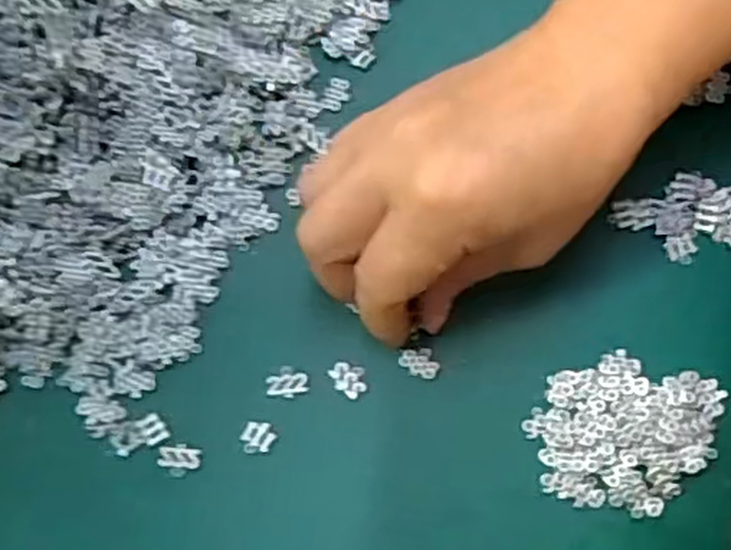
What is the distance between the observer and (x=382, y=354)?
0.30 m

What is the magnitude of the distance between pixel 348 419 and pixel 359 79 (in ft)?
0.46

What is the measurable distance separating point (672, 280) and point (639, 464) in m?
0.07

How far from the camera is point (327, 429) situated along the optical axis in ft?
0.97

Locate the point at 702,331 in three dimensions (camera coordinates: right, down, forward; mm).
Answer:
(128, 21, 296)

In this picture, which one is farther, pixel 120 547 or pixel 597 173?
pixel 120 547

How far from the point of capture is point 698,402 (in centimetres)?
28.5

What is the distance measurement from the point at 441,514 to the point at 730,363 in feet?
0.40

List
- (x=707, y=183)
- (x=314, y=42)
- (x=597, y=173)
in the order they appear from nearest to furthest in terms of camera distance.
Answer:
(x=597, y=173) < (x=707, y=183) < (x=314, y=42)

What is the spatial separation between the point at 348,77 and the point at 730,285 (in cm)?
17.3

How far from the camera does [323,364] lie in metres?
0.30

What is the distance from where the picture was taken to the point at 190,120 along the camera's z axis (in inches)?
12.84

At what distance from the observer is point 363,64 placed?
34.2 cm

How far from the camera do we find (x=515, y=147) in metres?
0.24

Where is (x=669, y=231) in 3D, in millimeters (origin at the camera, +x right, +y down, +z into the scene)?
(118, -17, 309)

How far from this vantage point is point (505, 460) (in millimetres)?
288

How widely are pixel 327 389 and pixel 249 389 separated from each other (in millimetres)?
29

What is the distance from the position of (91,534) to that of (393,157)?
0.571 ft

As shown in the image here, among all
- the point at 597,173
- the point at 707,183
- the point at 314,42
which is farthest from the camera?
the point at 314,42

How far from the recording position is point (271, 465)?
29.4 centimetres

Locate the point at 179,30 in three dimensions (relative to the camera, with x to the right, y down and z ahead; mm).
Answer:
(-71, -93, 328)

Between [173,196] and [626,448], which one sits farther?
[173,196]

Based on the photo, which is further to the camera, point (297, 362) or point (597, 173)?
point (297, 362)
